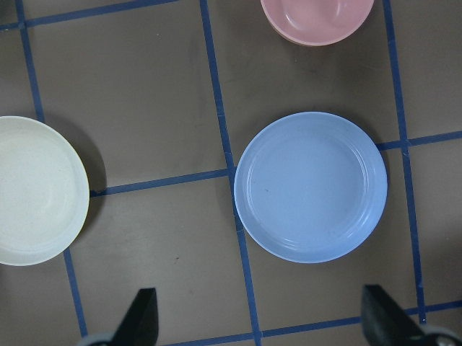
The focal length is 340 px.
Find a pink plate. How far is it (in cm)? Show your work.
Location: (305, 21)
Endpoints: (271, 23), (362, 23)
Apparent span = 362 - 271 = 91 px
True span ≈ 10.7 cm
Distance from the camera = focal length * true span / apparent span = 340 * 10.7 / 91 = 40.0 cm
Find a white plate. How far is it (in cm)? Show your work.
Location: (310, 184)
Endpoints: (276, 255), (344, 119)
Apparent span = sqrt((344 - 276)^2 + (255 - 119)^2) = 152 px
True span ≈ 20.1 cm
Distance from the camera = focal length * true span / apparent span = 340 * 20.1 / 152 = 45.0 cm
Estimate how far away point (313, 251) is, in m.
0.46
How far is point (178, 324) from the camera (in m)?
0.48
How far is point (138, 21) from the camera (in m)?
0.45
